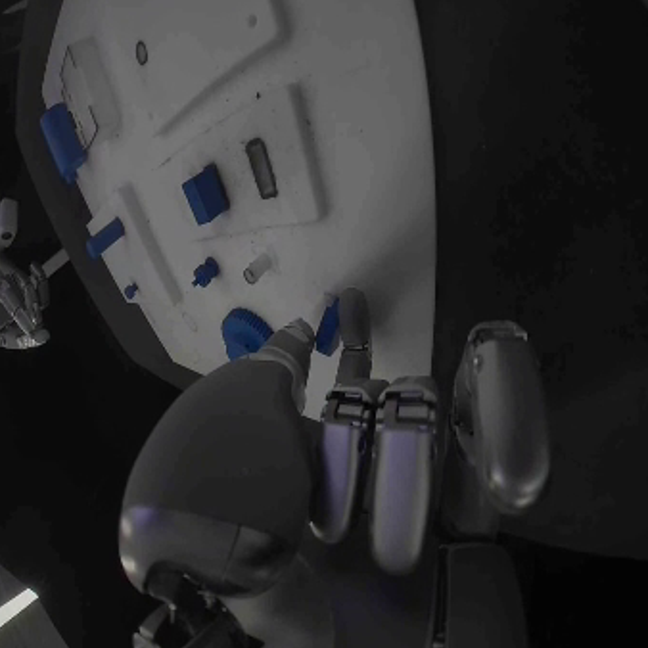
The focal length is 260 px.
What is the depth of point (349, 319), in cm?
12.2
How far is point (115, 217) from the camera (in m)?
0.198
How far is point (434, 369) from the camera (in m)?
0.144
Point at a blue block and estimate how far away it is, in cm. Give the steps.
Position in the image: (206, 194)
Opposite edges: (198, 174), (215, 217)
Apparent span = √((215 − 198)² + (217 − 174)²) = 46 px
Physical span ≈ 2.1 cm
Depth = focal length × physical span / apparent span = 260 × 2.1 / 46 = 11.9 cm
